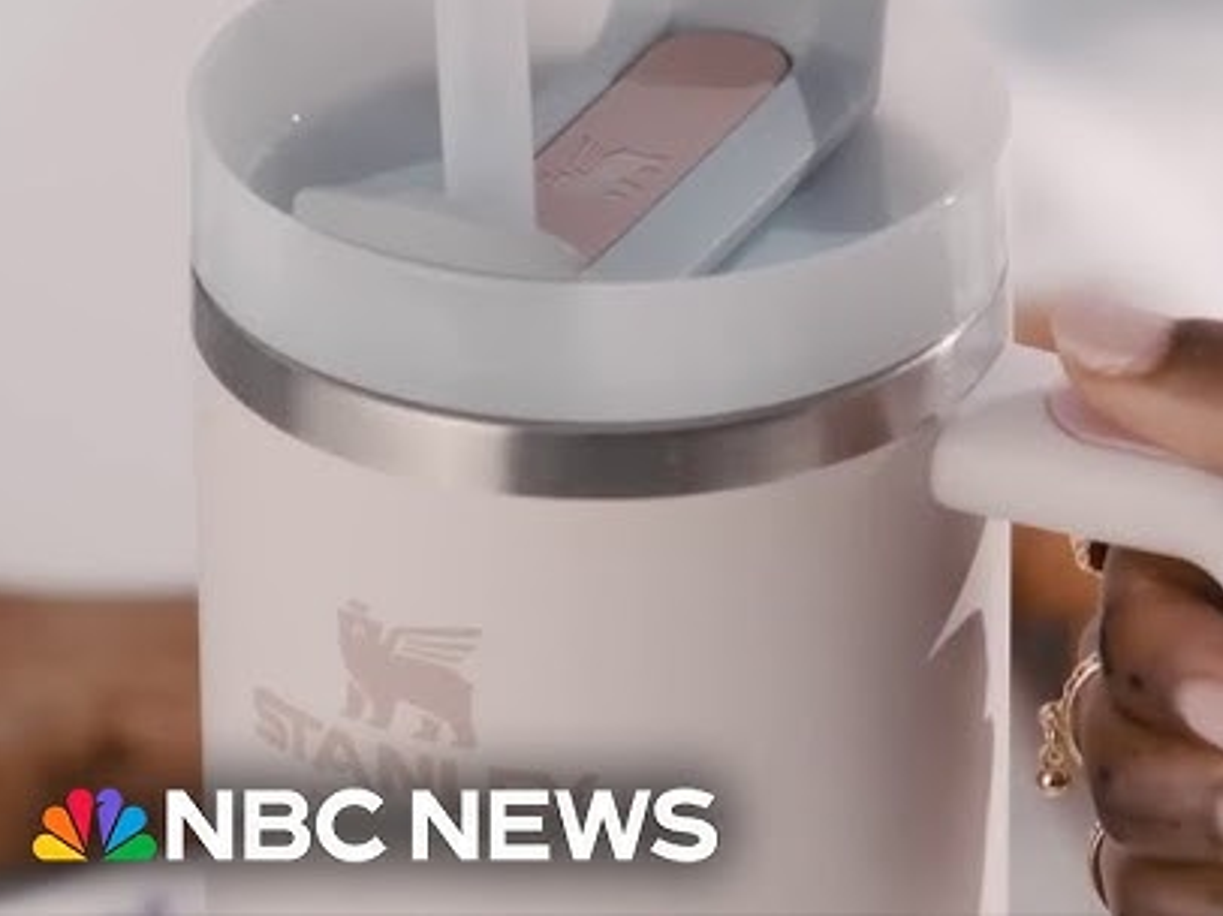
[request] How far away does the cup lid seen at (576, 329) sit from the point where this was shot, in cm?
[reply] 56.2
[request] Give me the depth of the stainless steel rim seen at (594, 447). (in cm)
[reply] 56.3
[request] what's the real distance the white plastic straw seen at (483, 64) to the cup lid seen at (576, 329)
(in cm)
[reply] 3.9
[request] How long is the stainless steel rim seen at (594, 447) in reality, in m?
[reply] 0.084
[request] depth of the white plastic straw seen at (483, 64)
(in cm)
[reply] 58.1
